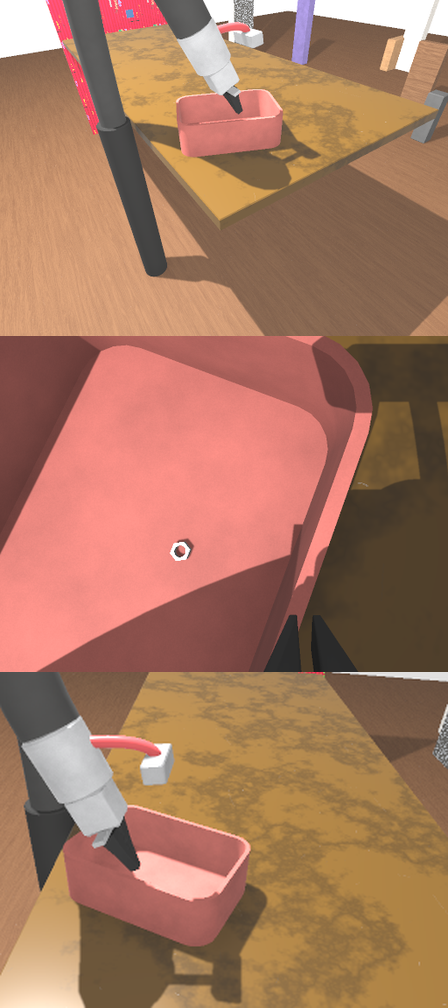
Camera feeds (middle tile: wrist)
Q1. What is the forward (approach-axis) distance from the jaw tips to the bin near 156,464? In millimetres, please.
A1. ~119 millimetres

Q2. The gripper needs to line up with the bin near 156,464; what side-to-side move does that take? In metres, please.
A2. left 0.078 metres

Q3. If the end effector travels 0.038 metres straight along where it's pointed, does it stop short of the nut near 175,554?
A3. yes

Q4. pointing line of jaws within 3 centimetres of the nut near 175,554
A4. no

